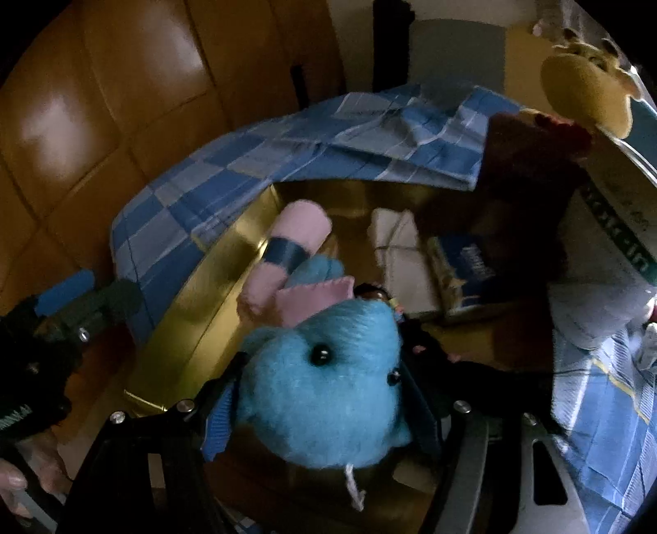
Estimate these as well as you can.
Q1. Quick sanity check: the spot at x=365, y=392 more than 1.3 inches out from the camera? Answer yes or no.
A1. Yes

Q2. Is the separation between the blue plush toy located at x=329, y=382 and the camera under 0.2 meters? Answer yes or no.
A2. Yes

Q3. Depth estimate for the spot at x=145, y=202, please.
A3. 507 millimeters

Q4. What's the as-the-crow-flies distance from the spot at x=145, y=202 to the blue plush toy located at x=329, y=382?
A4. 676 millimeters

